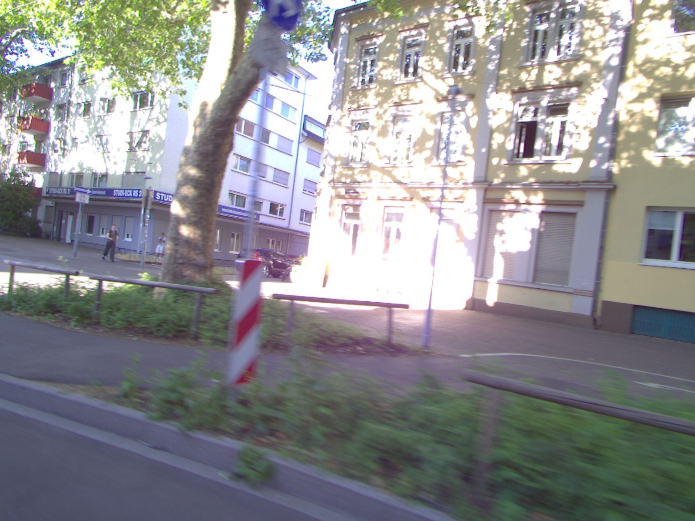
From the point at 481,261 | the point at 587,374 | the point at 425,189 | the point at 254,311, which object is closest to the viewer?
the point at 254,311

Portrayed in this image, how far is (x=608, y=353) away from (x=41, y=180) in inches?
1805

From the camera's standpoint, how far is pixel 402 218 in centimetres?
2089

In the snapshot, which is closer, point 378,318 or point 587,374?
point 587,374

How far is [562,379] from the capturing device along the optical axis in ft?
21.3

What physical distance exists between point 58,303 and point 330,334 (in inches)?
179

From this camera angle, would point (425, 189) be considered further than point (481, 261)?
Yes

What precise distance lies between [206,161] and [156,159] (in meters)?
23.4

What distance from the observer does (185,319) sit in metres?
6.78

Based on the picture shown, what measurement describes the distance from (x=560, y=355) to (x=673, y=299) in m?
6.64

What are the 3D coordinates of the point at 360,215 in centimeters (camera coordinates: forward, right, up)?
(1951, 61, 194)

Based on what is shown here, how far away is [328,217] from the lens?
20.6m

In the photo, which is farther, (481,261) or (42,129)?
(42,129)

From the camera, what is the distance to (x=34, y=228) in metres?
36.3

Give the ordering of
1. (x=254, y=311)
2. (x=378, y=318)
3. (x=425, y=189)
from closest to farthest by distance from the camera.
(x=254, y=311) < (x=378, y=318) < (x=425, y=189)

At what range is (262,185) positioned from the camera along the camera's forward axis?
36302mm

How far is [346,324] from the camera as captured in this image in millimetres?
8576

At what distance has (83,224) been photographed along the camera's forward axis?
34237 mm

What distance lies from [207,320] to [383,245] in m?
12.0

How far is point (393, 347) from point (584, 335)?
800cm

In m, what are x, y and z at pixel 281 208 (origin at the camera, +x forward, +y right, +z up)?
(39.96, -6.00, 4.56)

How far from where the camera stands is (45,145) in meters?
39.9

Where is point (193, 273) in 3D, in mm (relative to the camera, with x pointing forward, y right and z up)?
(8968, -3153, -262)
